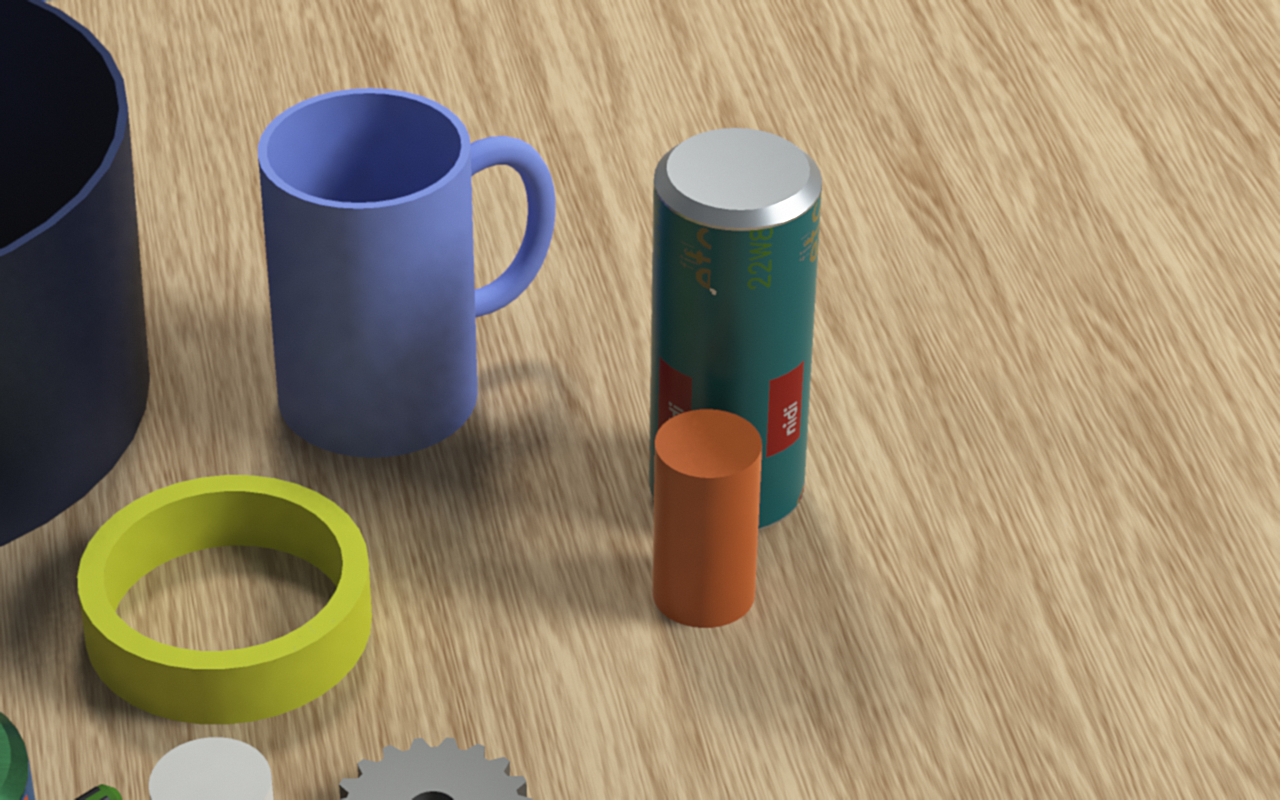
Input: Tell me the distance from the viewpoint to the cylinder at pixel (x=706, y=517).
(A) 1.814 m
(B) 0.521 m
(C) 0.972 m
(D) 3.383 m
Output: C
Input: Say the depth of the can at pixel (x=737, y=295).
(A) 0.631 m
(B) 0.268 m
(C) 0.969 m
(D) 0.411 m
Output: C
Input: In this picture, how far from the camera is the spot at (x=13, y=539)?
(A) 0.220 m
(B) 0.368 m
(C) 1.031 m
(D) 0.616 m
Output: C
